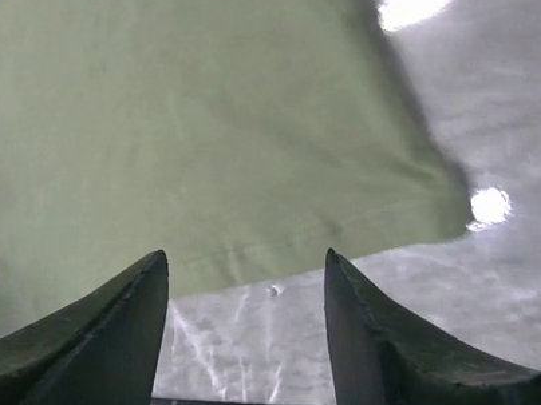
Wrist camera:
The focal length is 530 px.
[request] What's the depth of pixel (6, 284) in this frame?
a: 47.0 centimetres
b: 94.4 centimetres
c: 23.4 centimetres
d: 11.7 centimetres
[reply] a
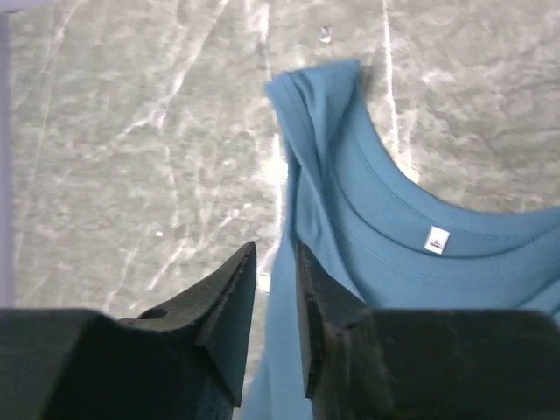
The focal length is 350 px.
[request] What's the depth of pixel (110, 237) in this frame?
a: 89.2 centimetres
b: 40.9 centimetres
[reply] b
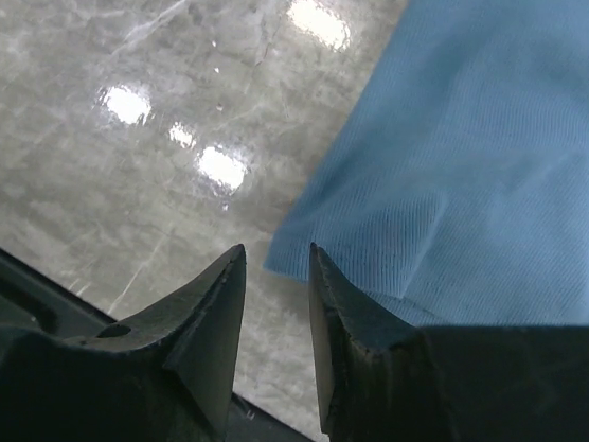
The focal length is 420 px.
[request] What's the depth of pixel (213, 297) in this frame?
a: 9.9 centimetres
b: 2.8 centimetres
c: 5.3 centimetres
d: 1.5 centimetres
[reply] a
